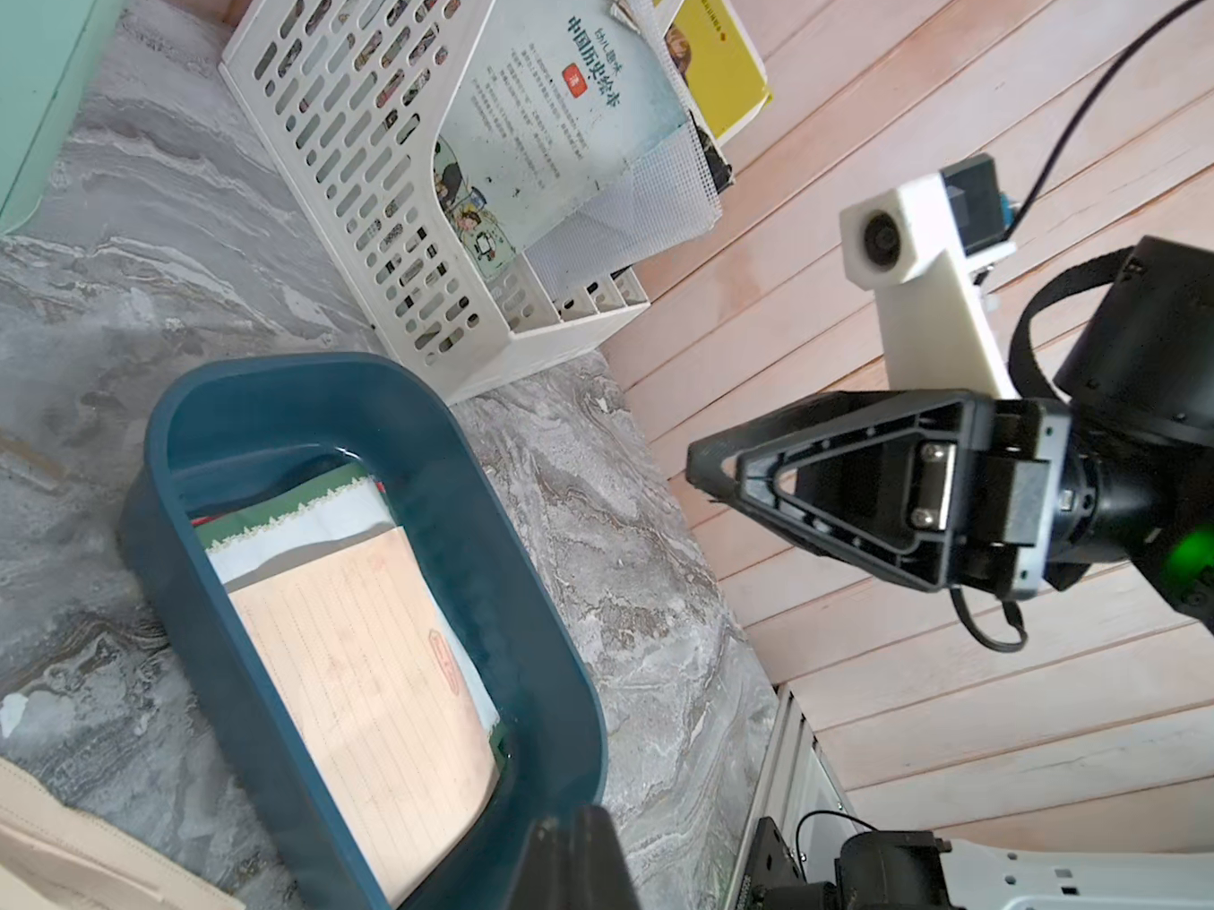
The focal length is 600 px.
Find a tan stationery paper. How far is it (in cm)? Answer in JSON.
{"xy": [338, 621], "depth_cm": 28.7}
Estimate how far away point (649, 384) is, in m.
0.726
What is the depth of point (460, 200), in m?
0.397
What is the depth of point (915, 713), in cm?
68.4
